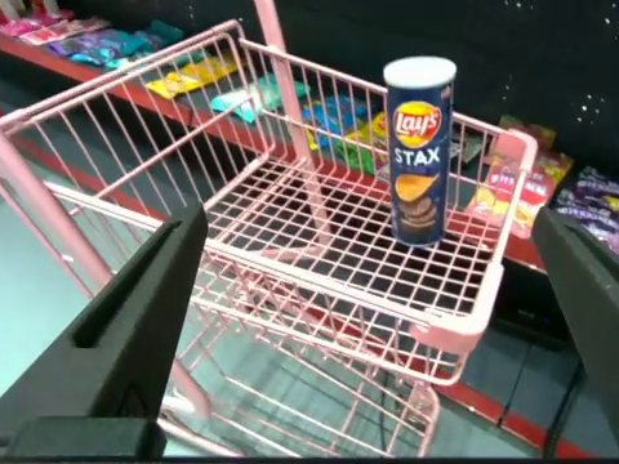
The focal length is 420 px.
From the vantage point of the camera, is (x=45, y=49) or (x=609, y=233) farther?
(x=45, y=49)

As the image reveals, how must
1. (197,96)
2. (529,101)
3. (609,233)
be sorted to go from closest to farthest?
(609,233) → (529,101) → (197,96)

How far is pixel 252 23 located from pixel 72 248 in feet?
2.89

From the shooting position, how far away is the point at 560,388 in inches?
33.77

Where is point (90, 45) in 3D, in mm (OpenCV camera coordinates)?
(-619, -530, 1250)

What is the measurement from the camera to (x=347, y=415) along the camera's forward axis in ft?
3.09

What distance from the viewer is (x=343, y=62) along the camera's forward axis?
1.00m

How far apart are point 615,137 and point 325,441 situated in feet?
2.81

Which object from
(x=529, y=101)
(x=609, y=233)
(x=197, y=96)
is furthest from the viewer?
(x=197, y=96)

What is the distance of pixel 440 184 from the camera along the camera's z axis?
45.4 cm

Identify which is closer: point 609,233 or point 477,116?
point 609,233

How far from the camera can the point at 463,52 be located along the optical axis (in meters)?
0.82

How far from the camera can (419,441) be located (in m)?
0.88

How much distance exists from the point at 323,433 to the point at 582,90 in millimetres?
875

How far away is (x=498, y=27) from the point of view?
2.489 ft

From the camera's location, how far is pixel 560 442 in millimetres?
791

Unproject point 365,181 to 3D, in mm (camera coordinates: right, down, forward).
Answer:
(107, -93, 776)

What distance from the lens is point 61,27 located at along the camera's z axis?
4.519 ft

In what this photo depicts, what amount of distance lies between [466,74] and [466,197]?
295 millimetres

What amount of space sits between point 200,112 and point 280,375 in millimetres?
661

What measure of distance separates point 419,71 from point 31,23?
4.947 feet

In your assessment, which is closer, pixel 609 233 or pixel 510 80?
pixel 609 233

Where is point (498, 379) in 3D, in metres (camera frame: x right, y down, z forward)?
(0.417, 0.326, 0.883)
